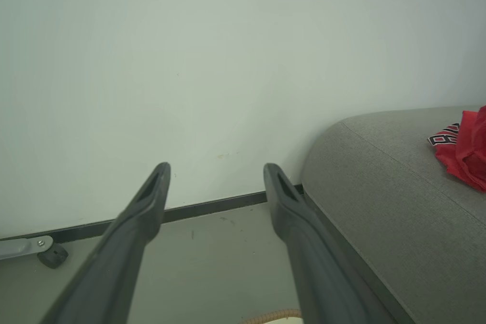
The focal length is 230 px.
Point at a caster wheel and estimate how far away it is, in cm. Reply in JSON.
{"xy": [53, 256], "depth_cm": 53.0}
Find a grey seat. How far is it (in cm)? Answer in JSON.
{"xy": [433, 232], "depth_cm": 37.5}
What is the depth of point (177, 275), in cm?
55.8
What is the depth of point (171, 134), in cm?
52.4
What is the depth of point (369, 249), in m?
0.485
